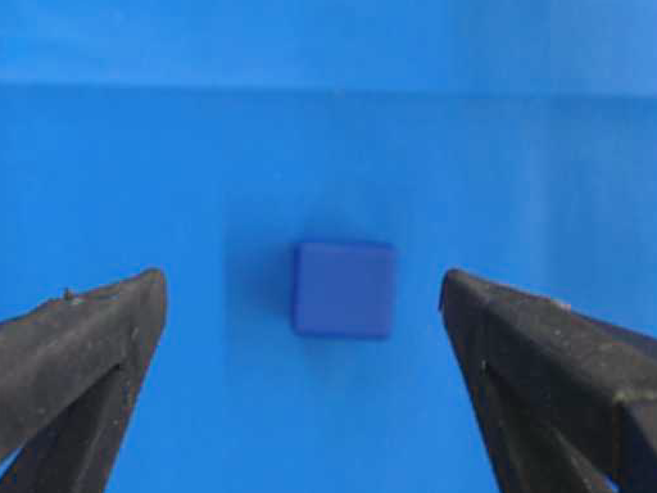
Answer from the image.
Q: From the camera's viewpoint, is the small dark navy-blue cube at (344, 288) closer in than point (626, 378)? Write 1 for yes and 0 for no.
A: 0
